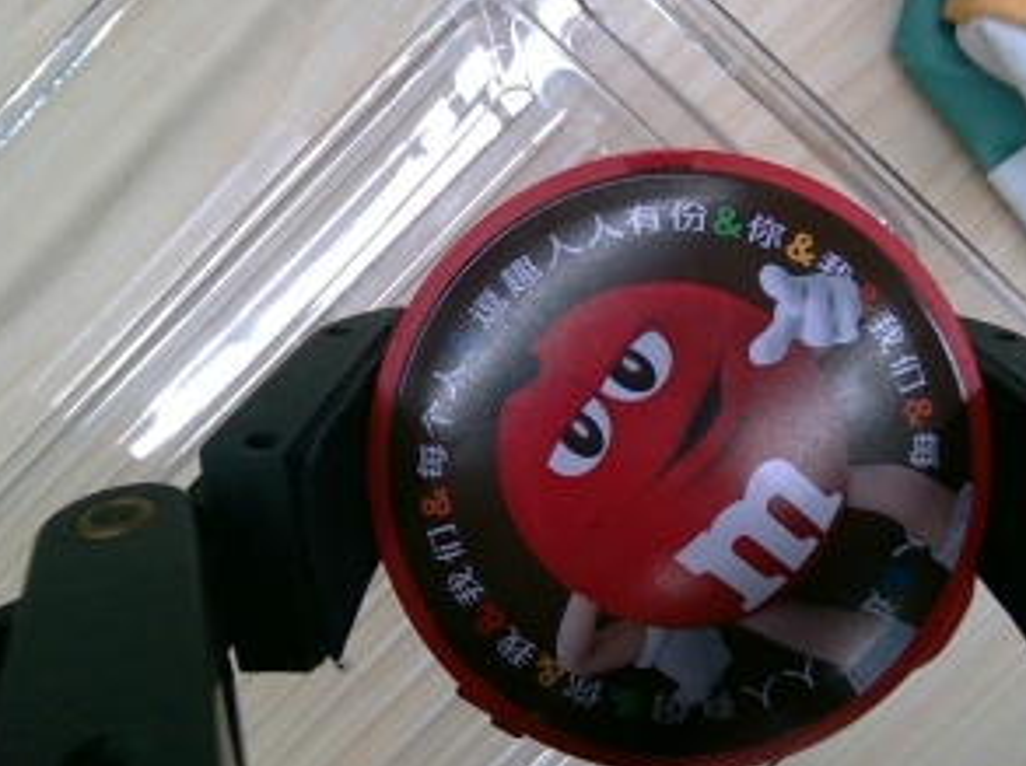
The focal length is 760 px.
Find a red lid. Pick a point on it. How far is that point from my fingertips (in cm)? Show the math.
Where the fingertips would meet: pixel (677, 373), depth: about 11.2 cm
Red lid: pixel (677, 463), depth: about 8.0 cm
Ahead = object depth - fingertip depth = 8.0 - 11.2 = -3.2 cm
Right of the fingertips: about -0.3 cm
Down from the fingertips: about 0.9 cm
Distance = sqrt(ahead^2 + right^2 + down^2) = sqrt((-3.2)^2 + (-0.3)^2 + 0.9^2) = 3.3 cm
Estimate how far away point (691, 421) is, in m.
0.079
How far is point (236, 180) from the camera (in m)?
0.197
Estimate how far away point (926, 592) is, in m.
0.080
